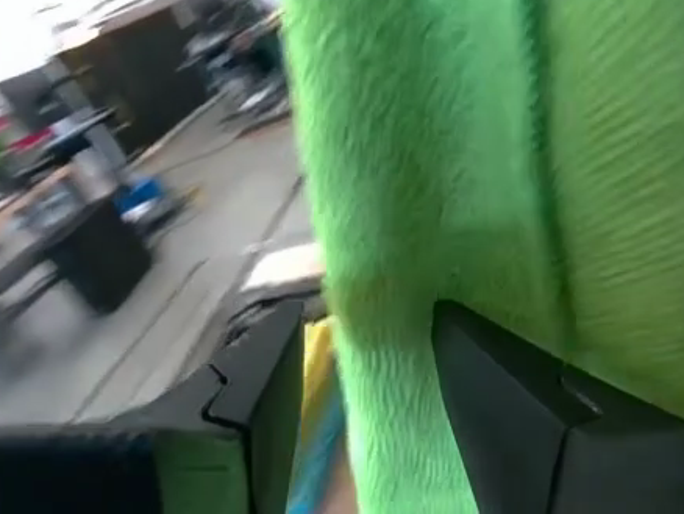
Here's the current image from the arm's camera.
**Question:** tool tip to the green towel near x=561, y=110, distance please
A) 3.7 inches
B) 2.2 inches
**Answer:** B

